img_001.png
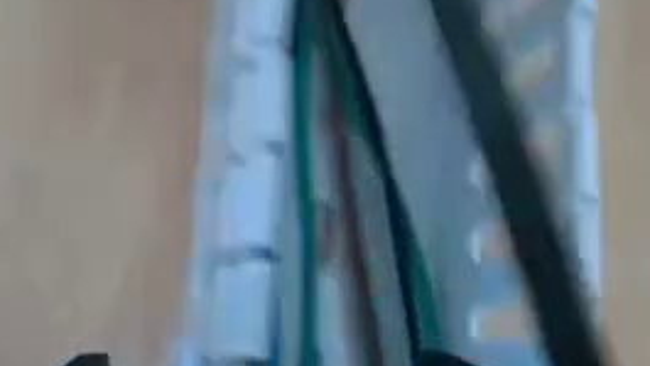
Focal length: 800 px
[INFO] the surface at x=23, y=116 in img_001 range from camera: 14.1 centimetres
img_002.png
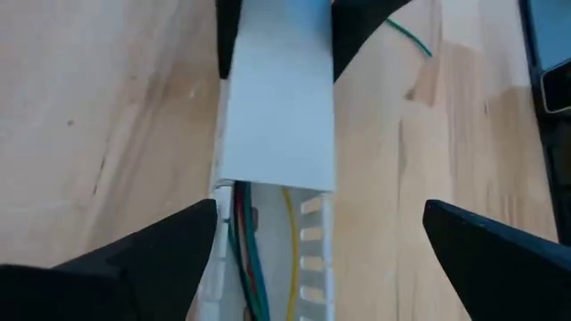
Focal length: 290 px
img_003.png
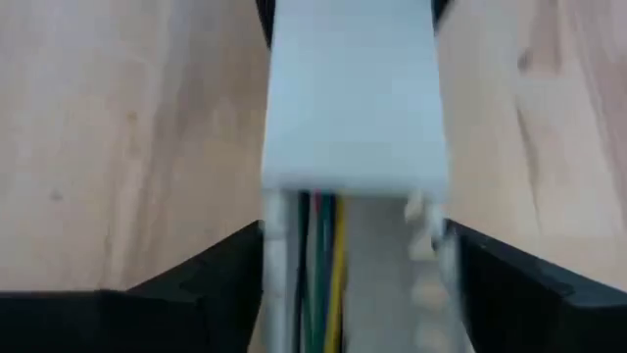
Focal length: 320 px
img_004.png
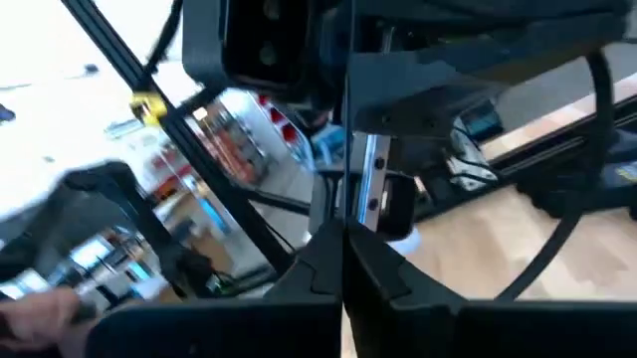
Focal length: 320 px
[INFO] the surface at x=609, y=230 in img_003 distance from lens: 16.9 centimetres
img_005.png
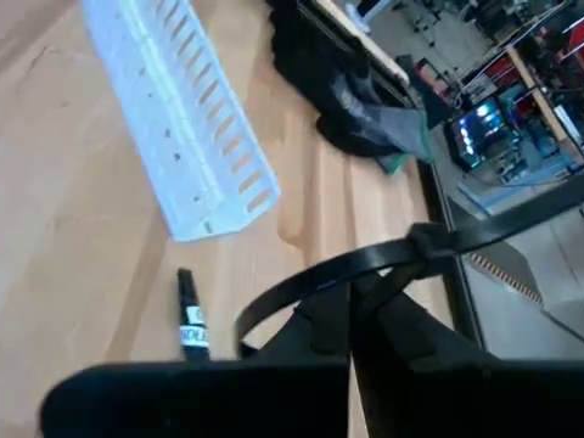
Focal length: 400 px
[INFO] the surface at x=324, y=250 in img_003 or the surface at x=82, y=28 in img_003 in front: the surface at x=324, y=250 in img_003
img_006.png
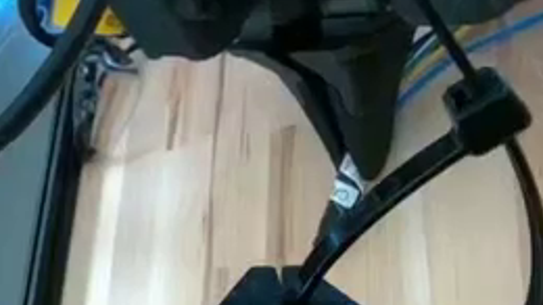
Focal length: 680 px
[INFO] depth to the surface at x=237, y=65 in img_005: 37.7 centimetres
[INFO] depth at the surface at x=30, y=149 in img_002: 15.2 centimetres
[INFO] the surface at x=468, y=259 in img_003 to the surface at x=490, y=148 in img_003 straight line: 11.4 centimetres
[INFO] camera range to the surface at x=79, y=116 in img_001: 14.4 centimetres
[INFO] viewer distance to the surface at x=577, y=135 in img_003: 18.0 centimetres
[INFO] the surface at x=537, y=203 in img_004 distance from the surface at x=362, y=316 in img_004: 45.8 centimetres
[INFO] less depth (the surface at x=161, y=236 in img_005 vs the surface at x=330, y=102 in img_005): the surface at x=161, y=236 in img_005
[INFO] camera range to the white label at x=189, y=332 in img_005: 20.8 centimetres
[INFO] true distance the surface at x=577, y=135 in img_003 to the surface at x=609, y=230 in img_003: 5.4 centimetres
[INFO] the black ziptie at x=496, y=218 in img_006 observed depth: 26.4 centimetres
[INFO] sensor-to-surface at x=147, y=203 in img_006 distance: 42.0 centimetres
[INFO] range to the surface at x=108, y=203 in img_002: 15.6 centimetres
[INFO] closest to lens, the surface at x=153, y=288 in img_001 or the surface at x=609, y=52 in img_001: the surface at x=153, y=288 in img_001
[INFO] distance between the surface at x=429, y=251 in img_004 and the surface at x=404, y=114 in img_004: 41.4 centimetres
